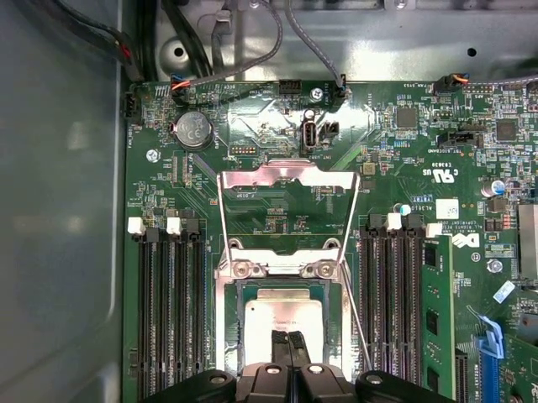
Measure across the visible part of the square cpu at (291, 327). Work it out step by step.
Actual span ≈ 4.3 cm
Edge pixels: (244, 327), (323, 327)
Span in pixels = 323 − 244 = 79 px
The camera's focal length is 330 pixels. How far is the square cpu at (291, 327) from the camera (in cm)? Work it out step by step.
Distance = focal length × actual span / span in pixels = 330 × 4.3 / 79 = 18.0 cm
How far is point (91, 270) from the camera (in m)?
0.161
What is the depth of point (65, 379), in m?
0.140
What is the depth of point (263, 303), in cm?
18.0
